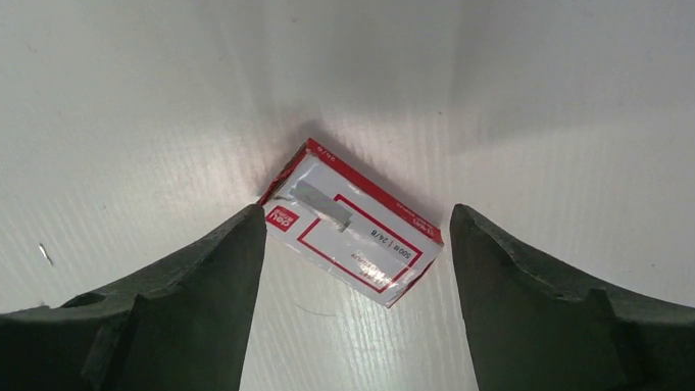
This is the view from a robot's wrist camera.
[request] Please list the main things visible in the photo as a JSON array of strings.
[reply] ["small red and white box", "two black gripper fingers", "pale surface"]
[request] Measure the box at 377,238 to the grey strip at 323,205, straight line. Use a full sentence.
[reply] The direct distance between the box at 377,238 and the grey strip at 323,205 works out to 2.5 cm.
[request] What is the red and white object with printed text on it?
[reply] A small box
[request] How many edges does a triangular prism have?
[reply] Nine edges
[request] What's your best estimate of how long the box at 377,238 is? Use a full sentence.
[reply] End to end, the box at 377,238 spans about 6.9 cm.
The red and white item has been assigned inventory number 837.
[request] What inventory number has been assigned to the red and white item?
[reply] The red and white item has been assigned inventory number 837.
[request] In this picture, how far from the camera is the box at 377,238? Use a full sentence.
[reply] The box at 377,238 is at a depth of 16.7 cm.
[request] Edge to edge, how wide is the box at 377,238? Use a full sentence.
[reply] Edge to edge, the box at 377,238 spans 4.0 cm.
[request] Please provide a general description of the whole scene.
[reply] A small red and white box with printed text and a grey strip across part of it lies on a pale surface. Two black gripper fingers extend into view from the lower left and lower right. Soft shadows and reflections appear on the otherwise mostly empty surface.
